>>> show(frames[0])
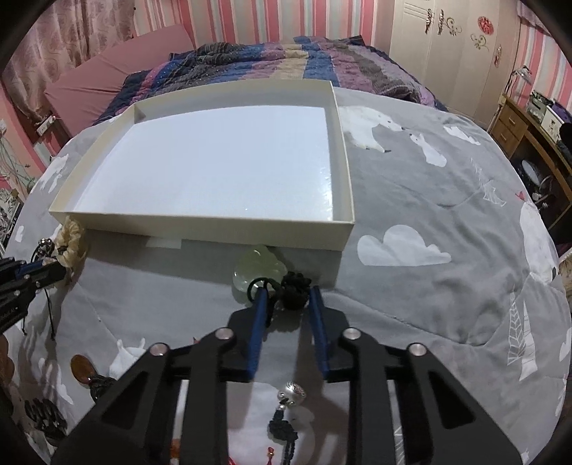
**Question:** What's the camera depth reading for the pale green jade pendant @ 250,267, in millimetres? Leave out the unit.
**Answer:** 140

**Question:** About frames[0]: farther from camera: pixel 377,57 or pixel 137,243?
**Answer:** pixel 377,57

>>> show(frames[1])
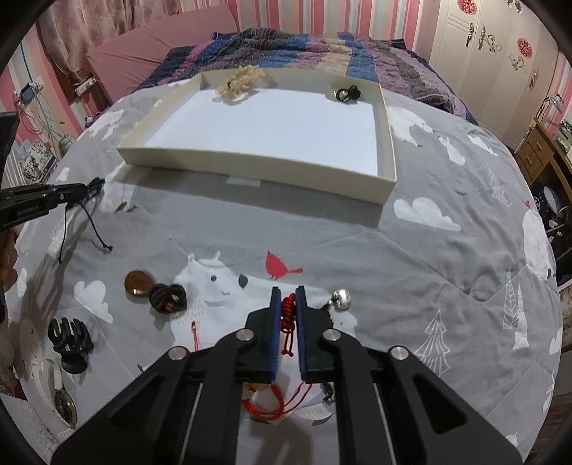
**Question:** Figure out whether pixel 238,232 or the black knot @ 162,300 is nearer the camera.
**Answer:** black knot @ 162,300

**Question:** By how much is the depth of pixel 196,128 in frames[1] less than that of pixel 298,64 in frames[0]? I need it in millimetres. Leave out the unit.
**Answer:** 731

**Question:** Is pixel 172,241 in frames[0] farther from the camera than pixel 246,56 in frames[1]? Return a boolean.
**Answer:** false

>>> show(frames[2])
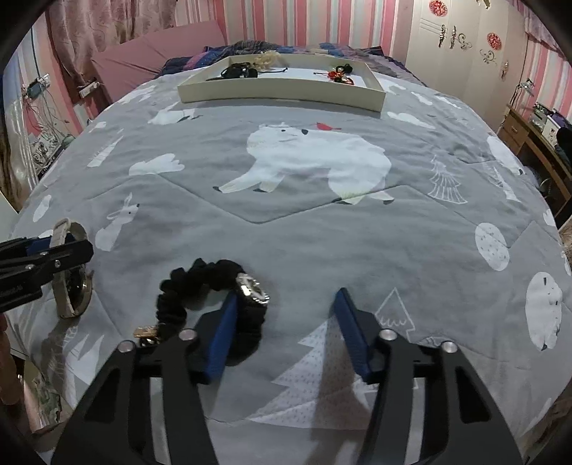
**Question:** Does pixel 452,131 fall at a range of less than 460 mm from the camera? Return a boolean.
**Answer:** true

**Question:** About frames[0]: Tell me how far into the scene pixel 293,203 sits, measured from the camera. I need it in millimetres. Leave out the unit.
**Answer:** 171

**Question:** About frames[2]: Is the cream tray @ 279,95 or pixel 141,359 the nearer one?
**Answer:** pixel 141,359

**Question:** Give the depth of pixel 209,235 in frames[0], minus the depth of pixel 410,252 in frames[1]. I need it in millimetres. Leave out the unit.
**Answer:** -24

